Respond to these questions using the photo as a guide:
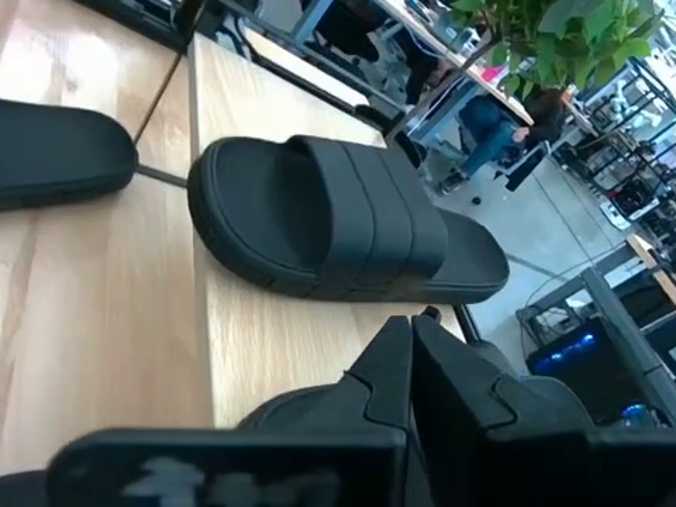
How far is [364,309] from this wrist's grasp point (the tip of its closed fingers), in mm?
165

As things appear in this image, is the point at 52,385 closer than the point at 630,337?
Yes

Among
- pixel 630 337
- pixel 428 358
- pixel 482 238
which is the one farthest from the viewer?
pixel 630 337

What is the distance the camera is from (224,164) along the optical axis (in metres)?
0.230

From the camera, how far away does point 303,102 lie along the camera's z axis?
0.379 m

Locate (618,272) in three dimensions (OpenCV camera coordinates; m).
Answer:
(1.560, 0.106, 2.421)

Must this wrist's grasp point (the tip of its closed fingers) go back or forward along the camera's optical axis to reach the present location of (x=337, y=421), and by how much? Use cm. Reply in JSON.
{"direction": "back", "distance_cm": 5.0}

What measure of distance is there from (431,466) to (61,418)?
0.265 meters

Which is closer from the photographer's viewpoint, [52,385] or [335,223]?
[335,223]

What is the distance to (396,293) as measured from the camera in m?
0.273

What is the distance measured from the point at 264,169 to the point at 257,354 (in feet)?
0.322

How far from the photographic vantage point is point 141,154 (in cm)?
43.4

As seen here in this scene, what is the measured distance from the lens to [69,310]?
31.0 cm

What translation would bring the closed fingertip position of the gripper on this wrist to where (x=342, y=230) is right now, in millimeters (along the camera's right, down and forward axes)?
(-14, -30, 120)

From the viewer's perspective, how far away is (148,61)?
524 mm

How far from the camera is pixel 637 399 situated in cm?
191.8

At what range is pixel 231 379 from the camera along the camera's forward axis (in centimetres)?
19.3

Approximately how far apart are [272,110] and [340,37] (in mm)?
2457

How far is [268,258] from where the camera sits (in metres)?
0.215

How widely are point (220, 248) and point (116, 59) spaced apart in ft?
1.276

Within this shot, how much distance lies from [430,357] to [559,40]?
0.442 m

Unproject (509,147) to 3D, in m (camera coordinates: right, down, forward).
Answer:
(1.063, -0.660, 2.757)

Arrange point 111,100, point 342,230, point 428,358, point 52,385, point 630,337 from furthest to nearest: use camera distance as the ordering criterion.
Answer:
point 630,337 → point 111,100 → point 52,385 → point 342,230 → point 428,358

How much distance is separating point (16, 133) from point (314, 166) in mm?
230

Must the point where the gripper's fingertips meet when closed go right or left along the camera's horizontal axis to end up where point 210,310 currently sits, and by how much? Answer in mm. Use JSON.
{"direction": "left", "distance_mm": 74}

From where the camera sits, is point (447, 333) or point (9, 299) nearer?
point (447, 333)

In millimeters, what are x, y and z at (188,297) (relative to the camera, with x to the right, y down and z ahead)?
(-121, 36, 374)
